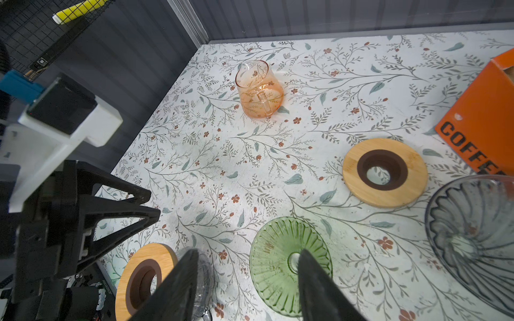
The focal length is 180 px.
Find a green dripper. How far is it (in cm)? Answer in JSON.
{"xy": [278, 266], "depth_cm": 25.3}
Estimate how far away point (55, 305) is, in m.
0.297
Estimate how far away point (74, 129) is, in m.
0.134
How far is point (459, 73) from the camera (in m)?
0.297
